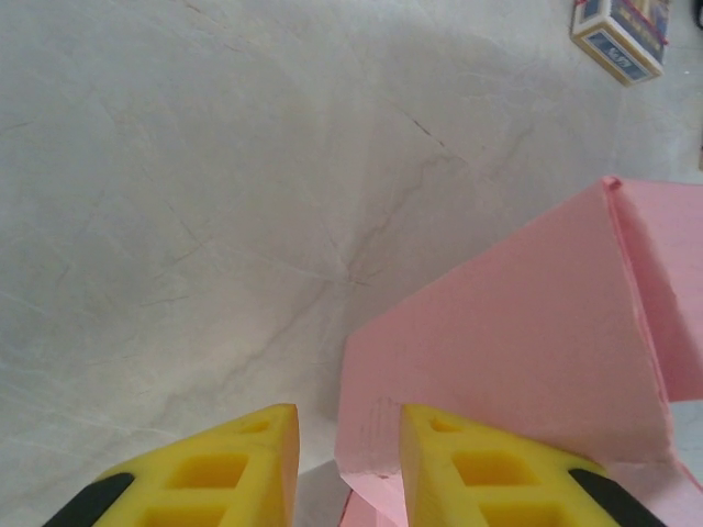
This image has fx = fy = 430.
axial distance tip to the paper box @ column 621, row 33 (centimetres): 17.7
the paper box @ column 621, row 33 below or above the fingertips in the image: above
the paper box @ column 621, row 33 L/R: right
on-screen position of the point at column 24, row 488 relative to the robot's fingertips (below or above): below
